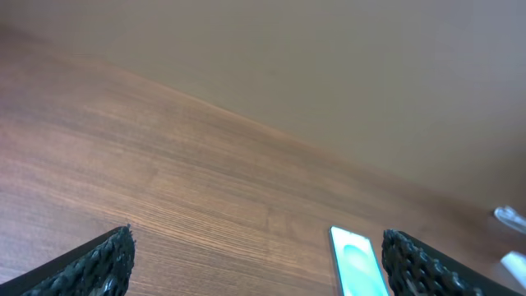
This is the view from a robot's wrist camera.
What move in the gripper's own frame would carry the fingertips to the phone? In metres, please. -> right by 0.124 meters / down by 0.224 meters / forward by 0.168 meters
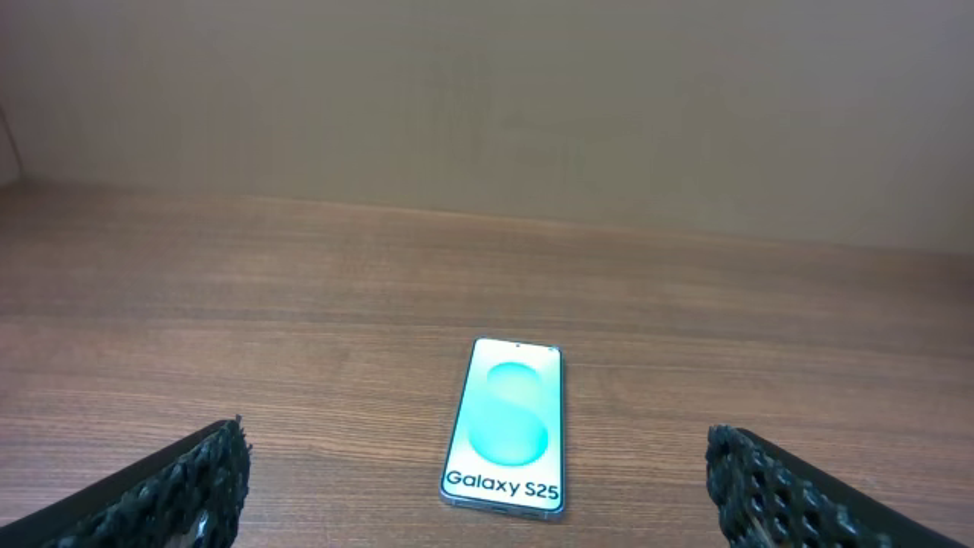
What move in the gripper's own frame would carry the fingertips to the phone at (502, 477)? In metres, please. -> right by 0.009 meters / down by 0.155 meters / forward by 0.131 meters
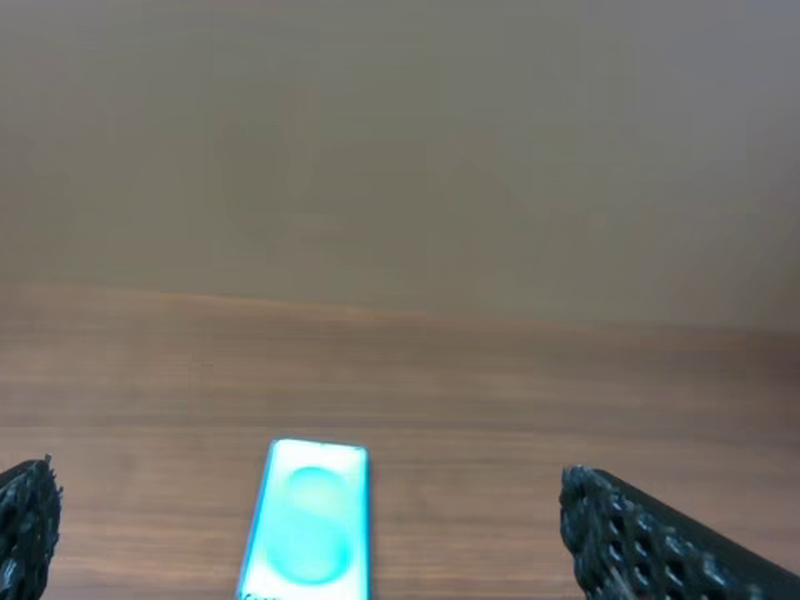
What move in the gripper's own frame would carry the fingertips to the phone? In metres, please. -> left by 0.007 meters / down by 0.191 meters / forward by 0.136 meters
